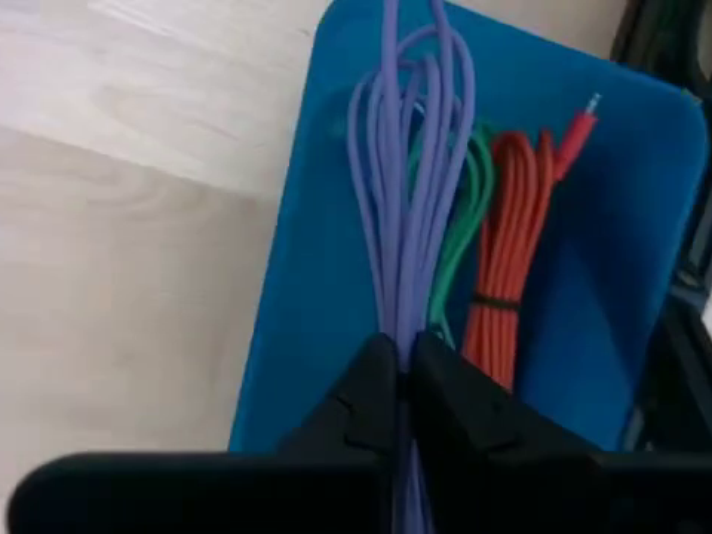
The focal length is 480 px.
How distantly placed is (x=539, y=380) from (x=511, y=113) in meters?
0.108

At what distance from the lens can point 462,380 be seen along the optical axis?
0.079m

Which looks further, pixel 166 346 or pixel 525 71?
pixel 166 346

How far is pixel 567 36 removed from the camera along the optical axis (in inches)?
8.42

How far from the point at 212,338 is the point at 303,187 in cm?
7.5

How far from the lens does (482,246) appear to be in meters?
0.184

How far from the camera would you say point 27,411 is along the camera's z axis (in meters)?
0.193

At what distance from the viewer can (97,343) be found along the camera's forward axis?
194mm

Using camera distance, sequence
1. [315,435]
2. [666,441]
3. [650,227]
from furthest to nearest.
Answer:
1. [650,227]
2. [666,441]
3. [315,435]

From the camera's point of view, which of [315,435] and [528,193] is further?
[528,193]

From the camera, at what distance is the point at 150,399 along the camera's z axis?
20.3cm

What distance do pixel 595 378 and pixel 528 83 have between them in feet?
0.356

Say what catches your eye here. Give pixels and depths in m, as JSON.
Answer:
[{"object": "blue tray", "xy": [318, 297], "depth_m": 0.205}]

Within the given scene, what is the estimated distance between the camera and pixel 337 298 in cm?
20.7

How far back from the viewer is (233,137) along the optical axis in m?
0.192

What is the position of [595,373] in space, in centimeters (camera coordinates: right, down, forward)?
(8.8, 3.9, 17.7)

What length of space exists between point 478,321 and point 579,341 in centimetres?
4.1

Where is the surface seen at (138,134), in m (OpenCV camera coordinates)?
(-0.084, -0.051, 0.185)
